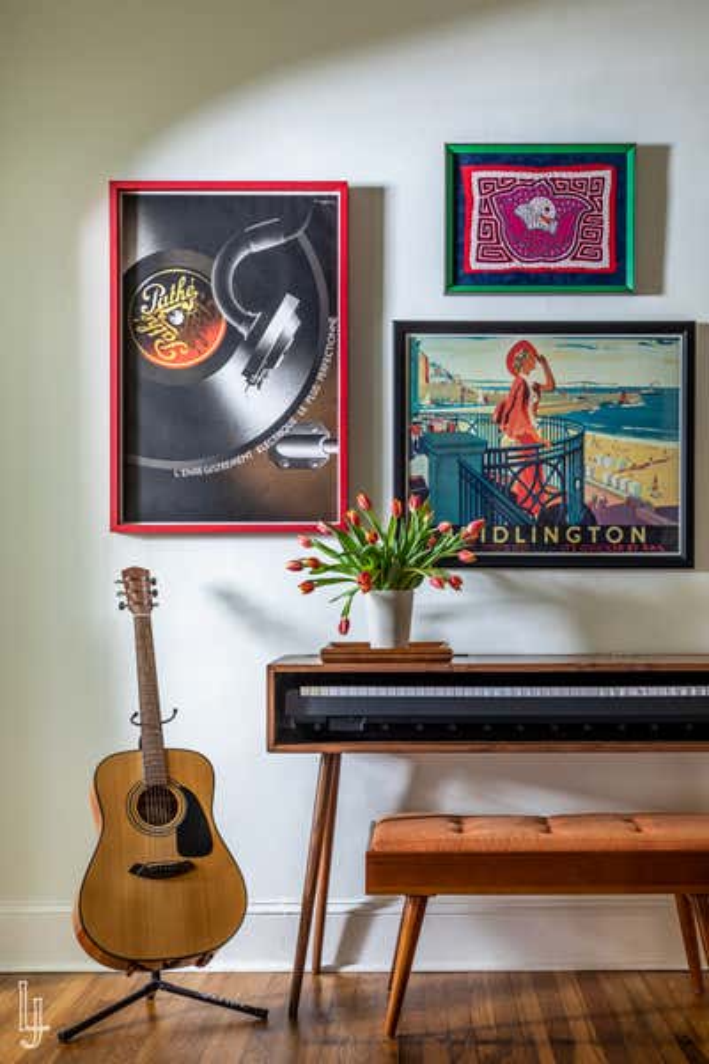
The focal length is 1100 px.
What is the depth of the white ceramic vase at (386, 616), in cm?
271.9
